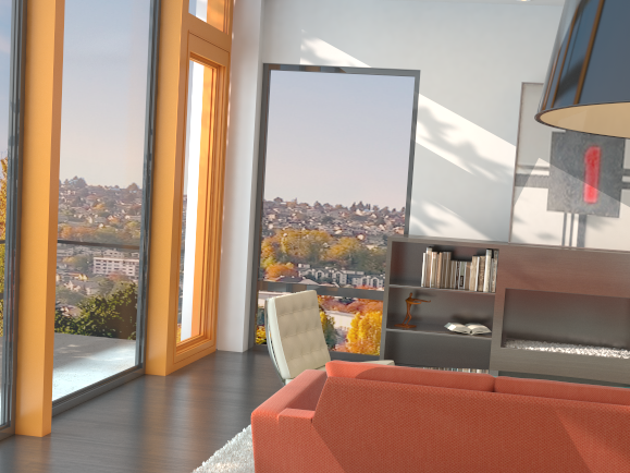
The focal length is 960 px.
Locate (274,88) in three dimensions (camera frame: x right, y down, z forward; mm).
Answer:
(-356, -1310, 8723)

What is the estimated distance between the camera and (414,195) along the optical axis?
8425 mm

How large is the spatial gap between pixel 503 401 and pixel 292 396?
0.96 metres

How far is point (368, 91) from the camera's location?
8.55 m

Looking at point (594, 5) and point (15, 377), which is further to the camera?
point (15, 377)

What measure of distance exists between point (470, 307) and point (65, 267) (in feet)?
11.8

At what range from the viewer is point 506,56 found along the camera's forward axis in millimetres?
8220

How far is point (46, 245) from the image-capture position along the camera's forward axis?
5.47 meters

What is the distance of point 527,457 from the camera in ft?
11.6

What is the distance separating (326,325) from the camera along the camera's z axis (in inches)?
343

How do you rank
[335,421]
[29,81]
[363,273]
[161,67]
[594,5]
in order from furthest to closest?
[363,273]
[161,67]
[29,81]
[335,421]
[594,5]

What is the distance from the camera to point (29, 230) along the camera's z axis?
5.49 m

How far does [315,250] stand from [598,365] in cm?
270

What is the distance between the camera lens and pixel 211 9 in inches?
326

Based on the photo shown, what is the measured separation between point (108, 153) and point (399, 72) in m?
2.93

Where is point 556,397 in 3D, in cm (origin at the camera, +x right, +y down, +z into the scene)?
(90, 60, 355)

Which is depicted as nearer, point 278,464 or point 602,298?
point 278,464

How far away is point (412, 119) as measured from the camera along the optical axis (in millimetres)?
8444

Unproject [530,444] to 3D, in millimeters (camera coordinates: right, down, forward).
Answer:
(803, 772, 3533)

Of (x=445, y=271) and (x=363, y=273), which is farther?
(x=363, y=273)

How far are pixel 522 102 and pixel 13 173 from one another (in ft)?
14.3

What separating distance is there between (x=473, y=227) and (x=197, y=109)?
8.34 feet

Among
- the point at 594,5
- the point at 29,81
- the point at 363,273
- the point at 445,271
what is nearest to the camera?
the point at 594,5
